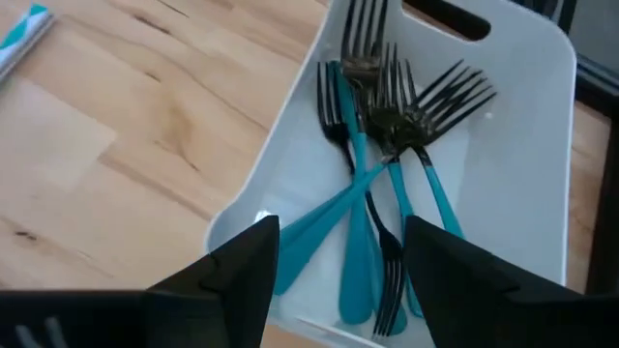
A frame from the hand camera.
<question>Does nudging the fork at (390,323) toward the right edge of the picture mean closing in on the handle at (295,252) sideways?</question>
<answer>no</answer>
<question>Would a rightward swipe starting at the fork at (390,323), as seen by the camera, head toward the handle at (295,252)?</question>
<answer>no</answer>
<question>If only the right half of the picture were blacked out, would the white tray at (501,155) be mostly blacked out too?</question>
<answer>yes</answer>
